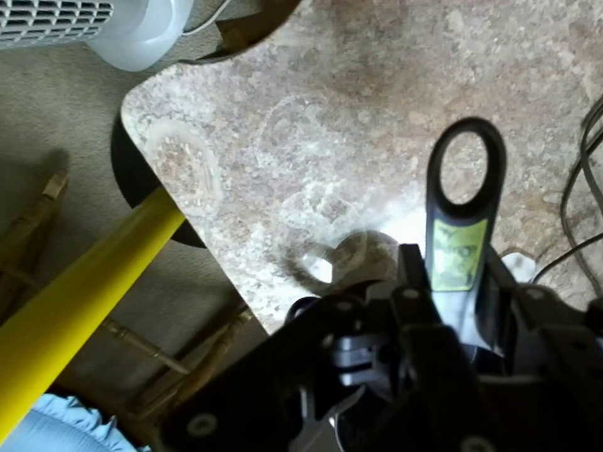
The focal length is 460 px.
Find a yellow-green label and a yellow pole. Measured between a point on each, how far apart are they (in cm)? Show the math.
Yellow-green label: at (455, 239), depth ≈ 14.4 cm
Yellow pole: at (17, 361), depth ≈ 37.5 cm
Difference across the image ≈ 32.6 cm
Depth difference = 37.5 - 14.4 = 23.1 cm
Straight-line distance = √(difference across the image² + depth difference²) = √(32.6² + 23.1²) = 40.0 cm
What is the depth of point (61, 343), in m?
0.416
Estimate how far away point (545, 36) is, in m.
0.312
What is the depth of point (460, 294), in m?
0.153
